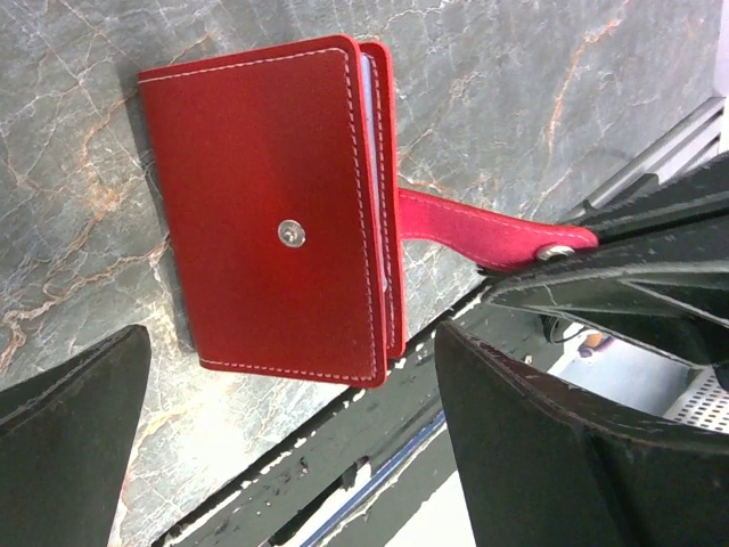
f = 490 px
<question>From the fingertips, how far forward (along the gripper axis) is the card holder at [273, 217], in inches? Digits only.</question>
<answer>1.2</answer>
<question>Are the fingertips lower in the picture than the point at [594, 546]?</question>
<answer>no</answer>
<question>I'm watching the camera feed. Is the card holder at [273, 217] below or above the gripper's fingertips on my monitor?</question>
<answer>above</answer>
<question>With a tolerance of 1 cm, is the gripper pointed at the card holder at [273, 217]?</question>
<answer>no</answer>
